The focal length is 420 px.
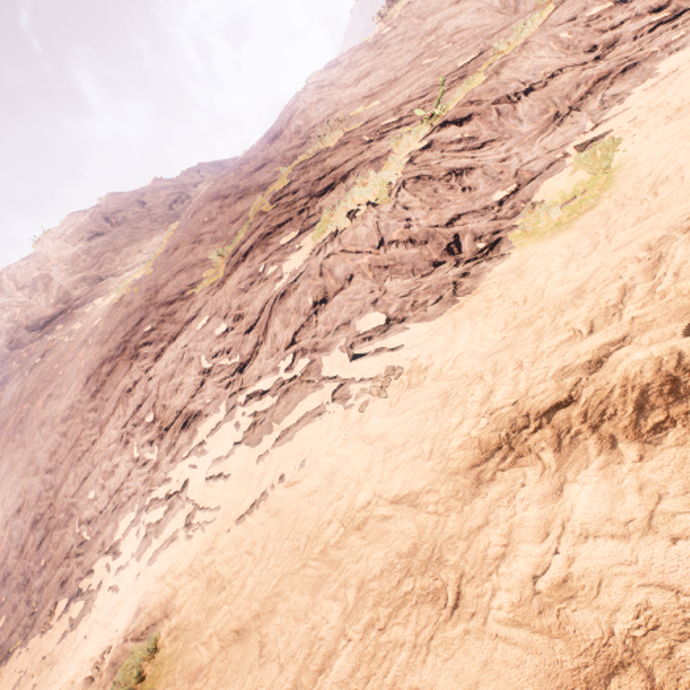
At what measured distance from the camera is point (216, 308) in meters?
10.2

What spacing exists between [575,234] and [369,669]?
14.7 ft

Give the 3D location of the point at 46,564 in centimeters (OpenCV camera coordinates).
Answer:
(-837, 615, 1119)

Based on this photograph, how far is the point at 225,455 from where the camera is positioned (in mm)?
6369

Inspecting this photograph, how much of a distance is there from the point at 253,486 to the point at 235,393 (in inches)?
103

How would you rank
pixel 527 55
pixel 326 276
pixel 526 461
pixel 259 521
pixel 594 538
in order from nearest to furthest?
1. pixel 594 538
2. pixel 526 461
3. pixel 259 521
4. pixel 326 276
5. pixel 527 55

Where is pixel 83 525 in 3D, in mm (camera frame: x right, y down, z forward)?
(-6736, 4632, 10354)

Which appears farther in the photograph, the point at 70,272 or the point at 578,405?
the point at 70,272

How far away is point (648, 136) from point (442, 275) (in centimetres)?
264

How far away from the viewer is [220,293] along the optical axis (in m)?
10.4

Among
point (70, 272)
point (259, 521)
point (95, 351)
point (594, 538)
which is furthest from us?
point (70, 272)

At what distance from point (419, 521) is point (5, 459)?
21.1 metres

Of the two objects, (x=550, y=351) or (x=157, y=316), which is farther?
(x=157, y=316)

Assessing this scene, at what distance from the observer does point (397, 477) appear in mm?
3264

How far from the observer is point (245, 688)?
251 cm

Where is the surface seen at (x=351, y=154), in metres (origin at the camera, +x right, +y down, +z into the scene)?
(0.14, -4.68, 10.59)

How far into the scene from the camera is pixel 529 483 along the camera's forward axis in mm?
2095

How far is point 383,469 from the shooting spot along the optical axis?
3646 millimetres

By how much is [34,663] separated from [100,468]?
14.3 ft

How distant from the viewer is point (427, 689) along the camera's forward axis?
1595 mm

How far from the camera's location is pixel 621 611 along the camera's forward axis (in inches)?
50.6

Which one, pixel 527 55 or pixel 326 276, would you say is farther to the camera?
pixel 527 55

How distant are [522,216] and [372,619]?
17.1ft
